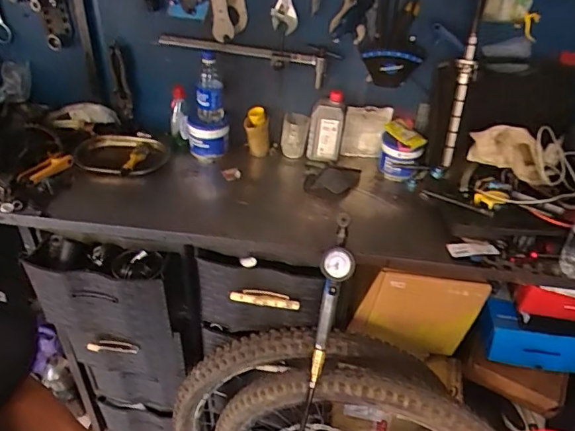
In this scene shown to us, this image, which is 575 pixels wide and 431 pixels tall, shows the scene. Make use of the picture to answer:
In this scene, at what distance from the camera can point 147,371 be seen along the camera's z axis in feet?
3.909

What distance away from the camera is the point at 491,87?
1021mm

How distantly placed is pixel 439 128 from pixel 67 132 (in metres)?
0.926

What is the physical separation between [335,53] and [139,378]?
94.2 centimetres

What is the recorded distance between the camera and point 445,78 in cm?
101.2

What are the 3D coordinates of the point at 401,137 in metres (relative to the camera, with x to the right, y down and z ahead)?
(0.262, -0.180, 1.078)

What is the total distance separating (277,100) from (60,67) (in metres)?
0.536

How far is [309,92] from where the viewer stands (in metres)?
1.111

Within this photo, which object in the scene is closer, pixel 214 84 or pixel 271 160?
pixel 214 84

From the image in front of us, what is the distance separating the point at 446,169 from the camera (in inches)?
41.78

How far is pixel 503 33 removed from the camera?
3.169 feet

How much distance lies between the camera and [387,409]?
85.7cm

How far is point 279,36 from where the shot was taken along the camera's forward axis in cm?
103.8

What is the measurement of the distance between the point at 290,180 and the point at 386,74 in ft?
1.078

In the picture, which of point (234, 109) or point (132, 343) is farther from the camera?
point (234, 109)

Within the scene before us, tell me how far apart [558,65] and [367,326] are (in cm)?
71.0

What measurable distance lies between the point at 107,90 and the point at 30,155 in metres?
0.241

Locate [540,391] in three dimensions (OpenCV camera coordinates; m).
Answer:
(0.589, 0.411, 1.095)

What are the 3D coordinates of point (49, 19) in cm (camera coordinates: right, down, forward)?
(-54.9, -45.2, 108.4)

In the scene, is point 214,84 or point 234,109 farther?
point 234,109

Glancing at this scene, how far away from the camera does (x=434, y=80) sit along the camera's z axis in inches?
40.92
